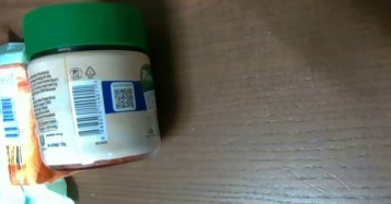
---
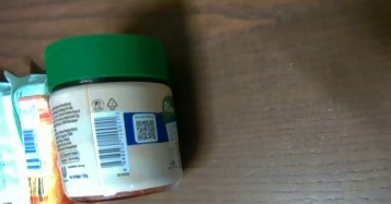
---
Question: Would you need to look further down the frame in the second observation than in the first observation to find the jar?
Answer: Yes

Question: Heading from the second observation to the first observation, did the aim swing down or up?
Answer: Down

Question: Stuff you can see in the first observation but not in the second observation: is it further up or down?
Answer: Down

